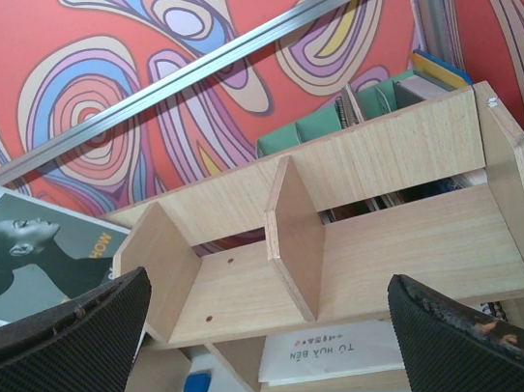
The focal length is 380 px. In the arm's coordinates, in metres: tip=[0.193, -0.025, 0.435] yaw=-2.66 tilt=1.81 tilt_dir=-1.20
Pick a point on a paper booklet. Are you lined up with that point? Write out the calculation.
Paper booklet: at (332, 352)
Where the gripper would land, going straight down: below the picture
Gap right in the picture ~ -0.057 m
Gap up in the picture ~ 0.186 m
Picture right, in the arm's axes = (cos(yaw), sin(yaw)) = (cos(-2.66), sin(-2.66)) = (-0.886, -0.463)
Picture up, in the arm's axes = (-sin(yaw), cos(yaw)) = (0.463, -0.886)
Move = gap right * picture right + gap up * picture up = -0.057 * (-0.886, -0.463) + 0.186 * (0.463, -0.886) = (0.137, -0.138) m
New position = tip + move = (0.193, -0.025) + (0.137, -0.138) = (0.330, -0.163) m
Distance to move = sqrt(0.137**2 + (-0.138)**2) = 0.194 m
Lined up (within 0.02 m)? 0.194 >= 0.02, so no
